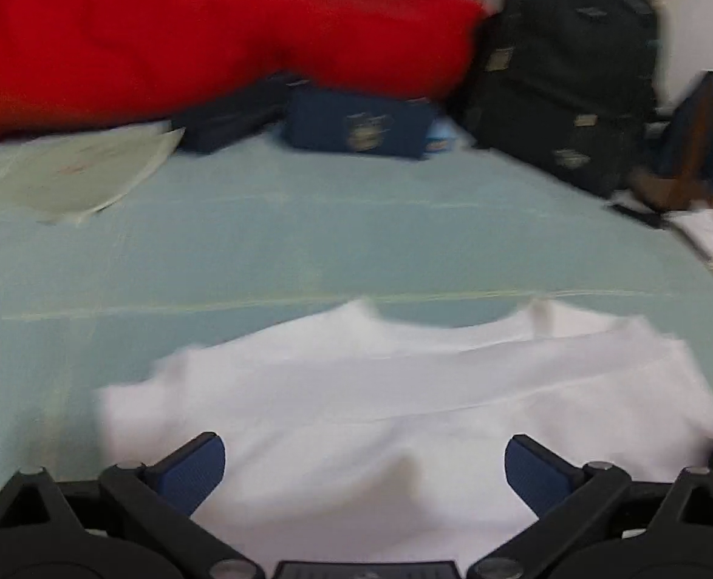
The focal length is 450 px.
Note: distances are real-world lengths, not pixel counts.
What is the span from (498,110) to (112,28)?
1.967 ft

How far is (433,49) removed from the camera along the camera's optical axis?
2.283ft

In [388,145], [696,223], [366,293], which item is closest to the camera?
[366,293]

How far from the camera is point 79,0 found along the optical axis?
454 millimetres

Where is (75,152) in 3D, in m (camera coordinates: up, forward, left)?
(0.164, 0.430, 0.320)

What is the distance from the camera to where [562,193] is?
63.7 cm

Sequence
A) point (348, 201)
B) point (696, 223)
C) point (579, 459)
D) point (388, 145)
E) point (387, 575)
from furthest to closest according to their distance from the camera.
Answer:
point (696, 223) > point (388, 145) > point (348, 201) > point (579, 459) > point (387, 575)

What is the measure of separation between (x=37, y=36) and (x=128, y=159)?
268 millimetres

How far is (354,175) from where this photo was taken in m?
0.493

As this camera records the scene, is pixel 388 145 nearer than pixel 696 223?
Yes

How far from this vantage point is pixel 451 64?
723 millimetres

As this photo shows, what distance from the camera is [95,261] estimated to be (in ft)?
0.964

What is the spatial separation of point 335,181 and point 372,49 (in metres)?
0.321

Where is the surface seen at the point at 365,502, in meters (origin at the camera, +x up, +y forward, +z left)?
(-0.094, 0.187, -0.004)

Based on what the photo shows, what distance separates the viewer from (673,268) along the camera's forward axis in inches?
21.66

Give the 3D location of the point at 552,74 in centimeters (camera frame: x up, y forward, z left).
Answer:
(35.7, 62.9, -31.3)

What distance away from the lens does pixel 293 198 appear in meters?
0.421

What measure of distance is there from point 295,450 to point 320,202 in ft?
0.908

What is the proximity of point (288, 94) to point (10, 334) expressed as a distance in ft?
1.332

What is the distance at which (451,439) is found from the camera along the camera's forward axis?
8.61 inches

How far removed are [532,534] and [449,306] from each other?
27.0 centimetres

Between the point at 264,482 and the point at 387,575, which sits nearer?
the point at 387,575

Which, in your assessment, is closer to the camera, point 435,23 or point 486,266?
point 486,266
